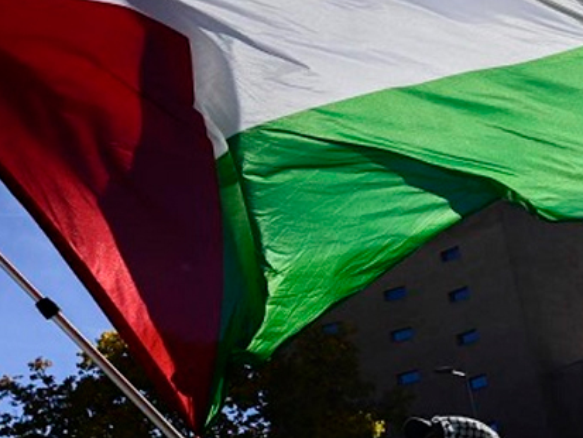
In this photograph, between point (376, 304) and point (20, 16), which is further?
point (376, 304)

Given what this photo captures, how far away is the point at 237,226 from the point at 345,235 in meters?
0.52

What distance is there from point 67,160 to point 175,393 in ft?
3.29

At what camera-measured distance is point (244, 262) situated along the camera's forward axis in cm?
374

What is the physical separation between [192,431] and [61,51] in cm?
163

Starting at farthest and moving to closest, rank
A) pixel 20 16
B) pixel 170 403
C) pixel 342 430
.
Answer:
pixel 342 430, pixel 20 16, pixel 170 403

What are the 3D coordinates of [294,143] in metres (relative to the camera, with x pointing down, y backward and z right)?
(-0.32, -4.02, 0.01)

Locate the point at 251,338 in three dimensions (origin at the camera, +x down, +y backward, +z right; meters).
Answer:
(0.46, -3.63, -0.15)

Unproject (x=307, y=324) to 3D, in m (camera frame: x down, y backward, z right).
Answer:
(0.42, -3.81, 0.06)

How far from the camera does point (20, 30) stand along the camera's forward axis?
385 cm

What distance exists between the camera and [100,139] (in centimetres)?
373

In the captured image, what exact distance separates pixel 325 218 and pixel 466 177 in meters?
0.66

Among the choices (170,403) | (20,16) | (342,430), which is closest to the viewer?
(170,403)

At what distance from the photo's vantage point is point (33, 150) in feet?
12.0

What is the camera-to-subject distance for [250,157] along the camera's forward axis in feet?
12.9

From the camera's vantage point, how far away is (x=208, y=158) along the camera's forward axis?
12.5 ft

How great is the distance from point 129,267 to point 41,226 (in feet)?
1.11

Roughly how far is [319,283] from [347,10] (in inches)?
46.3

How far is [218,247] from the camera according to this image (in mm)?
3691

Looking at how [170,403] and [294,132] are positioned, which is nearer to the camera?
[170,403]

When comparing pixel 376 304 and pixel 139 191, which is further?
pixel 376 304

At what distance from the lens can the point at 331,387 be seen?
1014 inches

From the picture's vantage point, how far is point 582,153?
4.08m
